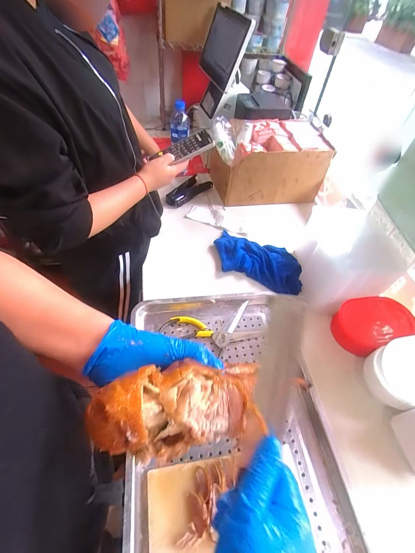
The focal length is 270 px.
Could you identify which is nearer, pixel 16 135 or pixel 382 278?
pixel 16 135

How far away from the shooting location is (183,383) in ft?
0.774

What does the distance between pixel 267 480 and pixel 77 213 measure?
0.465 metres

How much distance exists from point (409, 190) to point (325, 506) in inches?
25.21

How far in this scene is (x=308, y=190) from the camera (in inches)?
35.59

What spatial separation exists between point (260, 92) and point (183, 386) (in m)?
1.130

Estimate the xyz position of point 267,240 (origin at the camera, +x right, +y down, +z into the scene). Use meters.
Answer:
(0.183, -0.110, 0.827)

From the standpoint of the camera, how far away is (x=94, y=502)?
1.084 feet

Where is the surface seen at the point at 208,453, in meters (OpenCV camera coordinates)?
(0.001, 0.291, 0.445)

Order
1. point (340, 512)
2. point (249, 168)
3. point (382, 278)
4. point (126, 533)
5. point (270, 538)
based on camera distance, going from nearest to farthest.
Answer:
point (270, 538) < point (126, 533) < point (340, 512) < point (382, 278) < point (249, 168)

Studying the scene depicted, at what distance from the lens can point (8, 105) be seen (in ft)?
1.159

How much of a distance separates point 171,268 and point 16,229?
1.219 ft

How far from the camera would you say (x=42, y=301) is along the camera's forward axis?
30.1 cm

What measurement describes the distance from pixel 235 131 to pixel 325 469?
2.928 ft

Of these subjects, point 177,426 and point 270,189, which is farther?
point 270,189

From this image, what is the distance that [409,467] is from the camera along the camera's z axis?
47.5cm

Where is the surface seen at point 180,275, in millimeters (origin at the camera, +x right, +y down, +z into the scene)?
(-73, -2, 735)

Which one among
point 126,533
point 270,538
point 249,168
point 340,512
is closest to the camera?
point 270,538

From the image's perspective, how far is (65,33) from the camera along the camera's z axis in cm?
50.1

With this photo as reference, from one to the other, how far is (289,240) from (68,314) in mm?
659

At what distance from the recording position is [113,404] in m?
0.213

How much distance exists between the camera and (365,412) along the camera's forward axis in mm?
547

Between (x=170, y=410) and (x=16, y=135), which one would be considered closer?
(x=170, y=410)
